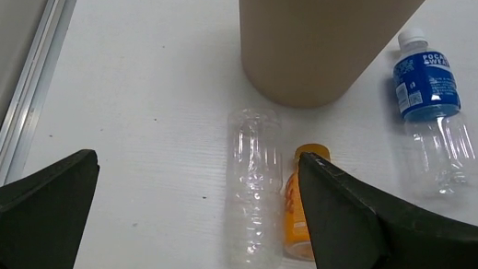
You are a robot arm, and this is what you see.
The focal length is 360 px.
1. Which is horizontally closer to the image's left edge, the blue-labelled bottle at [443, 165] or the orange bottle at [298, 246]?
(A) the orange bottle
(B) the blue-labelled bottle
A
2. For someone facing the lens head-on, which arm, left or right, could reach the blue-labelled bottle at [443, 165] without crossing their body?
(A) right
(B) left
B
